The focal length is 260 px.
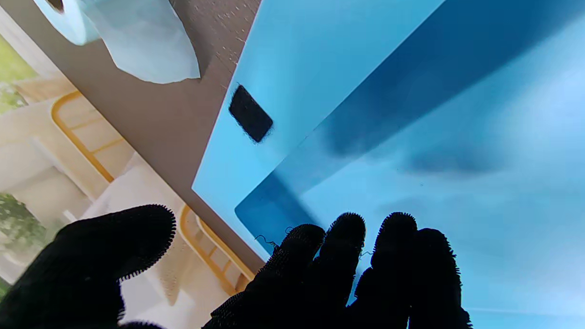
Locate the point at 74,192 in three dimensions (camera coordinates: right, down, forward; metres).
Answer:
(-0.341, 0.043, 0.392)

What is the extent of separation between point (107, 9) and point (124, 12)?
1.0 centimetres

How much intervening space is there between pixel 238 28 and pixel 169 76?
0.079m

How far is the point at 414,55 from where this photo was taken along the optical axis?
5.23 inches

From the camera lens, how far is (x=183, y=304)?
1.361 feet

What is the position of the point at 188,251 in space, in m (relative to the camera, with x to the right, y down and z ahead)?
(-0.188, 0.157, 0.456)

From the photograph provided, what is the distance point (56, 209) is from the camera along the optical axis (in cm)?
36.8

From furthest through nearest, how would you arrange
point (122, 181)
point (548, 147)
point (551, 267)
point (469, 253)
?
point (122, 181), point (469, 253), point (551, 267), point (548, 147)

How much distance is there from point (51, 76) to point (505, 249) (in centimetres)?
66.8

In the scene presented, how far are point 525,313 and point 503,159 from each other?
0.133 m

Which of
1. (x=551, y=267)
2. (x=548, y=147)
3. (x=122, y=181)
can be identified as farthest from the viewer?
(x=122, y=181)

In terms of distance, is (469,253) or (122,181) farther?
(122,181)

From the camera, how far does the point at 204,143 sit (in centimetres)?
30.9

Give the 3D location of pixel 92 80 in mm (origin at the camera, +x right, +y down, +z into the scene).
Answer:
(-312, -131, 400)

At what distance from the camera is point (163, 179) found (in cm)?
48.8

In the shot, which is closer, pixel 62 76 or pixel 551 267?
pixel 551 267

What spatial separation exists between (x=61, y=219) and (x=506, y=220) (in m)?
0.513

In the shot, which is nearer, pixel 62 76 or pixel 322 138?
pixel 322 138

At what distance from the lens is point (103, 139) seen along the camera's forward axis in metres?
0.455

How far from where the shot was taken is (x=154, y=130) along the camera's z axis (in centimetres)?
37.8

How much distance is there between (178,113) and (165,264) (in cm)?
27.1

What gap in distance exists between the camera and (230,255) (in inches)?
19.68

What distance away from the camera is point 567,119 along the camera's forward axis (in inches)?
4.44
